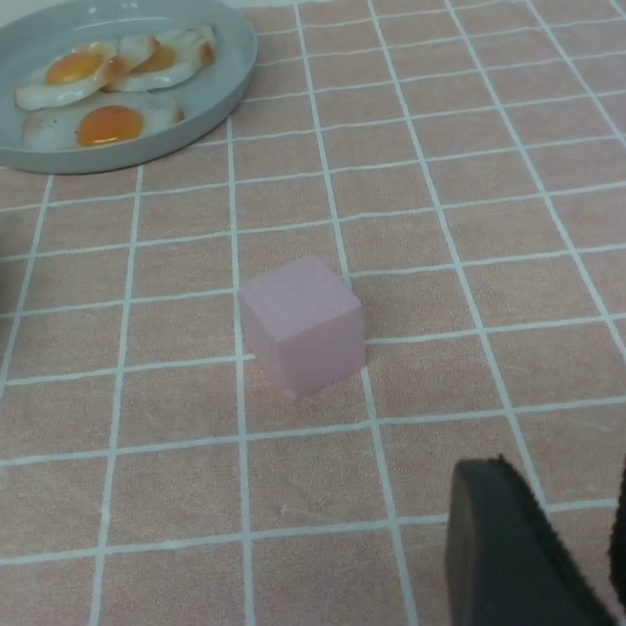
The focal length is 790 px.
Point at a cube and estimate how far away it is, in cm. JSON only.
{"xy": [303, 321], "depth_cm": 27.4}
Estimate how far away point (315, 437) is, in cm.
28.1
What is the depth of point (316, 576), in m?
0.244
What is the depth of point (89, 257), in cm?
36.8
